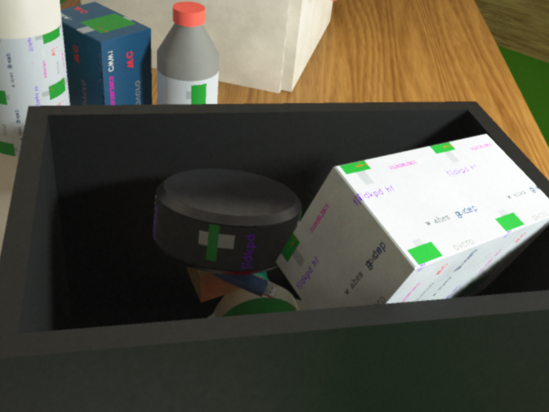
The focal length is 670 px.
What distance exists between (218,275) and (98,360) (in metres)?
0.14

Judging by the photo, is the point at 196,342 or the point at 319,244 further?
the point at 319,244

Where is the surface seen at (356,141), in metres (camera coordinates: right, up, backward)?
(0.056, 0.045, -0.456)

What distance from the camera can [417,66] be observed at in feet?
3.07

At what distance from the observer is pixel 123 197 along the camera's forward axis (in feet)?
1.46

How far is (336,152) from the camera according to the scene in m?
0.46

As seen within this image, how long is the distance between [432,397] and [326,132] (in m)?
0.19

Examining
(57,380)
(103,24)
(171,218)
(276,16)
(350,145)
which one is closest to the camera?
(57,380)

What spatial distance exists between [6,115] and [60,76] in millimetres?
56

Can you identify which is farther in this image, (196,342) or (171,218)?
(171,218)

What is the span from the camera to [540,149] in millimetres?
776

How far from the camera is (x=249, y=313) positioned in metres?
0.42

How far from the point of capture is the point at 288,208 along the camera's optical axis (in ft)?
1.22

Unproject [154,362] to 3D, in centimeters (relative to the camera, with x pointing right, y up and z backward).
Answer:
(-4.9, -6.4, -27.1)

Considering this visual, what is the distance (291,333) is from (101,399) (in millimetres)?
83

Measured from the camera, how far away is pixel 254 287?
396mm

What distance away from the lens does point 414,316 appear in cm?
29.1
